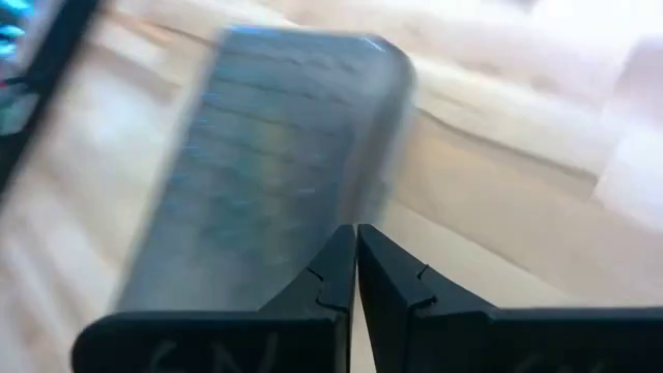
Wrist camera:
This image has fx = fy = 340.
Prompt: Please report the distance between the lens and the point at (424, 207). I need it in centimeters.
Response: About 19.2 centimeters

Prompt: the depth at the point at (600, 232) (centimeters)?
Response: About 15.5 centimeters

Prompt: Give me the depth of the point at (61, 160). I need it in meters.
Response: About 0.368 meters

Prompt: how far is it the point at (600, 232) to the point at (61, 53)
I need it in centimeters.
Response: About 54.0 centimeters

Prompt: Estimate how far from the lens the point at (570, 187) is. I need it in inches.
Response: About 6.5 inches

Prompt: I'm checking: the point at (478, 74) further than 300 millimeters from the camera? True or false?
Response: False

